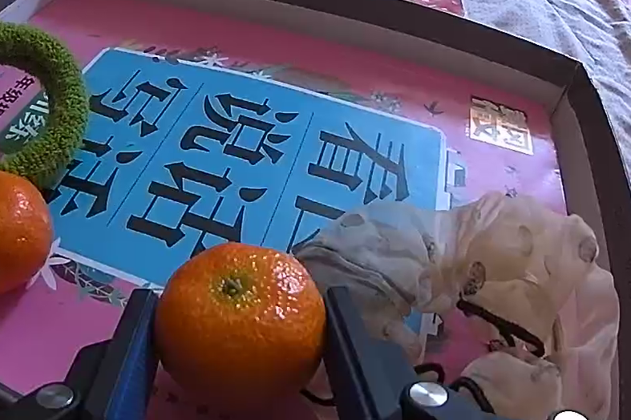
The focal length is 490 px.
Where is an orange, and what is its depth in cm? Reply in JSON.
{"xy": [240, 314], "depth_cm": 10.0}
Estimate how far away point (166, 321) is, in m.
0.104
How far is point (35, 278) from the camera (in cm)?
14.7
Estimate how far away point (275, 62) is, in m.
0.232
